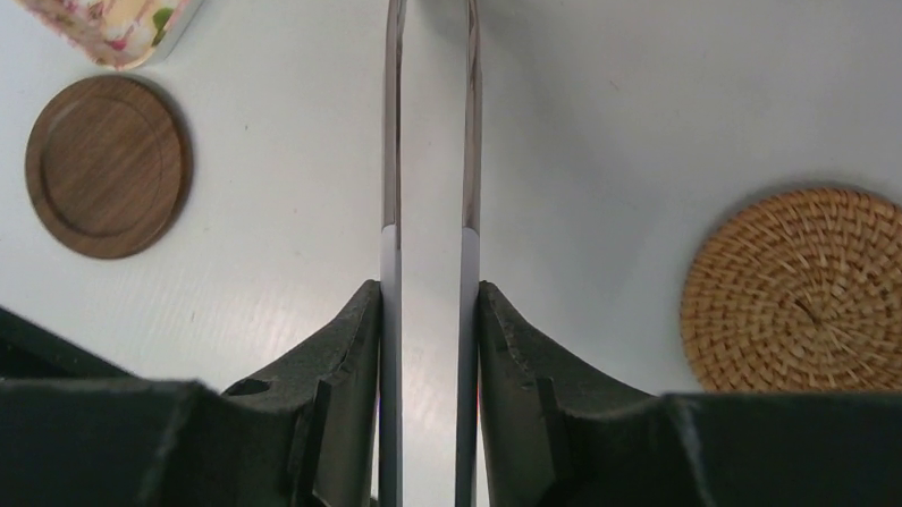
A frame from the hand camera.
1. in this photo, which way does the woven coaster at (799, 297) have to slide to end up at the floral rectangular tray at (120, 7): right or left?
left
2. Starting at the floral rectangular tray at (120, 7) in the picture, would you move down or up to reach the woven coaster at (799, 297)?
down
